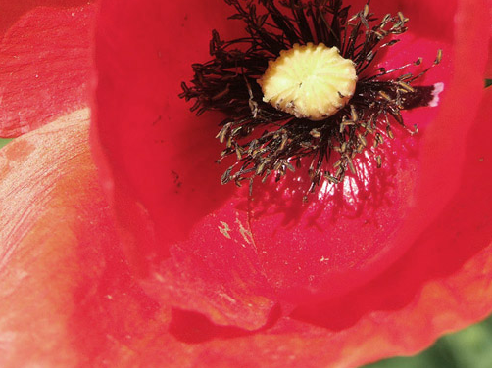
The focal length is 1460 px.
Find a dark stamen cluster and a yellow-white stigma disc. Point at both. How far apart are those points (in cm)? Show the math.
Dark stamen cluster: pixel (267, 42), depth ≈ 14.6 cm
Yellow-white stigma disc: pixel (309, 81), depth ≈ 14.0 cm
Gap across the image ≈ 0.6 cm
Depth gap = 14.6 - 14.0 = 0.6 cm
Straight-line distance = √(gap across the image² + depth gap²) = √(0.6² + 0.6²) = 0.8 cm
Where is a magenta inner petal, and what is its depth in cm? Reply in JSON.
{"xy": [177, 31], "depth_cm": 13.5}
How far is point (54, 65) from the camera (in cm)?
13.1
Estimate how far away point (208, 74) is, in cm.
14.2
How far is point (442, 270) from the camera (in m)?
0.116
